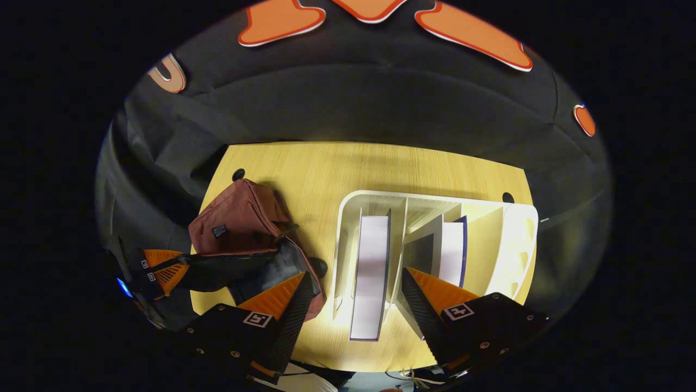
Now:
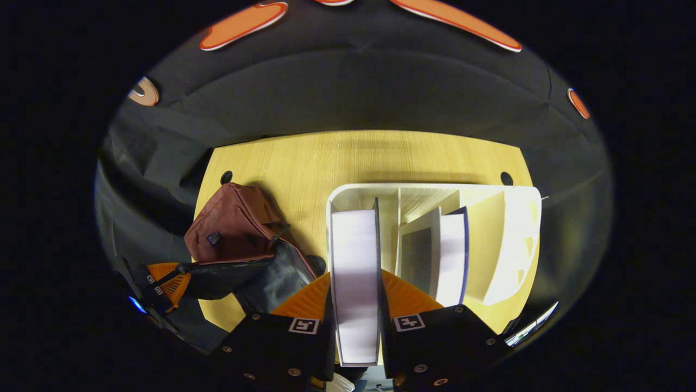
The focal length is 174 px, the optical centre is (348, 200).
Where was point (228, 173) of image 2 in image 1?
[241, 171]
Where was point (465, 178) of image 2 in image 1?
[468, 195]
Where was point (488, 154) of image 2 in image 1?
[492, 175]
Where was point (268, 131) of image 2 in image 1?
[286, 135]
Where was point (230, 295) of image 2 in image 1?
[224, 289]
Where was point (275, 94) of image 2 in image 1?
[300, 100]
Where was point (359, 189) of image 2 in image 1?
[371, 196]
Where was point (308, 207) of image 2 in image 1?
[316, 211]
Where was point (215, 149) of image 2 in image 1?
[230, 146]
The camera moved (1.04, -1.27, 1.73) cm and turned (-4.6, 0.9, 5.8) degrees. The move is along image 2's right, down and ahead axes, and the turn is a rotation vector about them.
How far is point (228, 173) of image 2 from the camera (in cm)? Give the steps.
In image 1: (241, 171)
Lens distortion: too large to triangulate
Estimated depth ≈ 44.2 cm
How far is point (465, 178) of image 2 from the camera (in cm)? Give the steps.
In image 1: (468, 195)
Lens distortion: too large to triangulate
Estimated depth ≈ 35.9 cm
